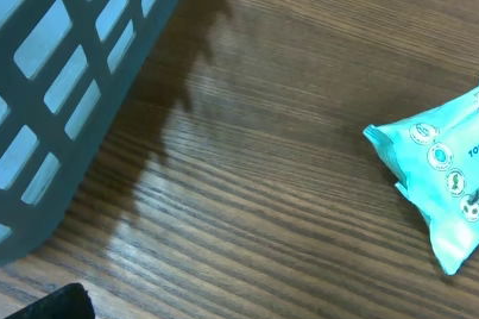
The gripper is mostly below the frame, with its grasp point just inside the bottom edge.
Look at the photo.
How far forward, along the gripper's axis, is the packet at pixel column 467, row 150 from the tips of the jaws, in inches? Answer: Approximately 4.4in.
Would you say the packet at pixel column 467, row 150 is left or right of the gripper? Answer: Looks like right.
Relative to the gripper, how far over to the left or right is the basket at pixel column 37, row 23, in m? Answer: Maybe 0.077m left.
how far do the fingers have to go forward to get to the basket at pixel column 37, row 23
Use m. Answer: 0.053m along the approach axis.
